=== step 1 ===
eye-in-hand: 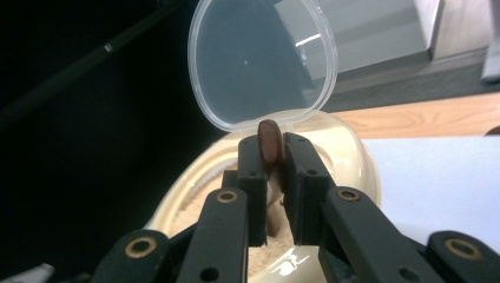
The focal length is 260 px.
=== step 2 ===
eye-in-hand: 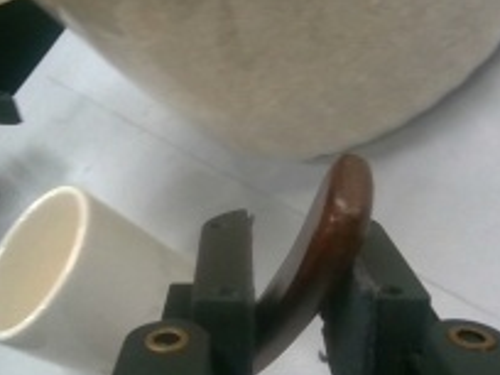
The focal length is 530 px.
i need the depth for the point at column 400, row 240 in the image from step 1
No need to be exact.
The camera is 0.05 meters from the point at column 400, row 240 in the image from step 1.

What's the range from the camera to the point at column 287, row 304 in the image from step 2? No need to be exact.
Depth: 0.09 meters.

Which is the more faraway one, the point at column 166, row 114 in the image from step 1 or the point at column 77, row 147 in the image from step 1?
That's the point at column 166, row 114 in the image from step 1.

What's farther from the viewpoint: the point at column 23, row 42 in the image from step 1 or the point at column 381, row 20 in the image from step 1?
The point at column 381, row 20 in the image from step 1 is further away.

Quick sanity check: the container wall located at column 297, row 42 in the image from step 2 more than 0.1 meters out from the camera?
Yep.

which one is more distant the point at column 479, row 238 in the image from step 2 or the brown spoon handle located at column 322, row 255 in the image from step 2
the point at column 479, row 238 in the image from step 2

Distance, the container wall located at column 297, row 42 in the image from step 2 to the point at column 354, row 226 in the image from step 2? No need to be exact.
Roughly 0.09 meters.

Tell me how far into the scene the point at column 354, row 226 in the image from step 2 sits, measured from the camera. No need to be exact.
About 0.08 meters.

